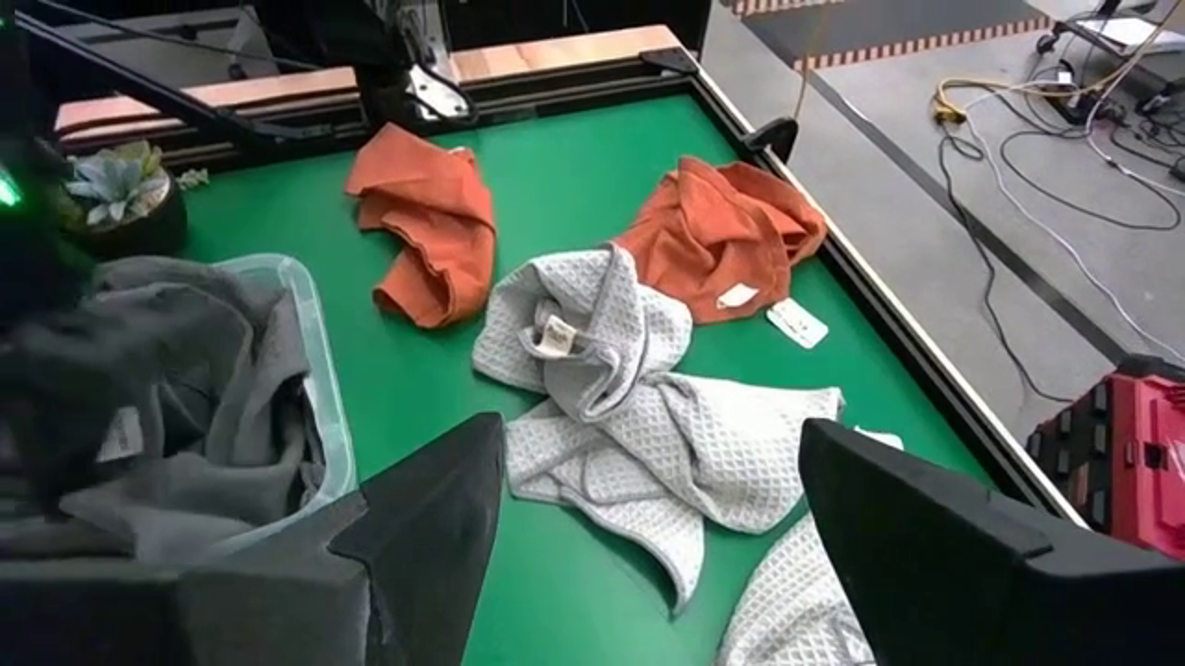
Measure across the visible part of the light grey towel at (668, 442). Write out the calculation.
Real size: about 26.8 cm
Opposite edges: (485, 323), (782, 517)
Apparent size = sqrt((782 - 485)^2 + (517 - 323)^2) = 355 px
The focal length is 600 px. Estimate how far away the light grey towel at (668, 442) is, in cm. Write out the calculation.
Distance from the camera = focal length * real size / apparent size = 600 * 26.8 / 355 = 45.3 cm
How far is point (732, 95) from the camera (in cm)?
239.6
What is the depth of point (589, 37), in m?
0.85
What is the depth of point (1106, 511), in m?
1.02
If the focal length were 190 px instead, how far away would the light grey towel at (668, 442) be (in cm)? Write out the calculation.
Distance from the camera = focal length * real size / apparent size = 190 * 26.8 / 355 = 14.3 cm
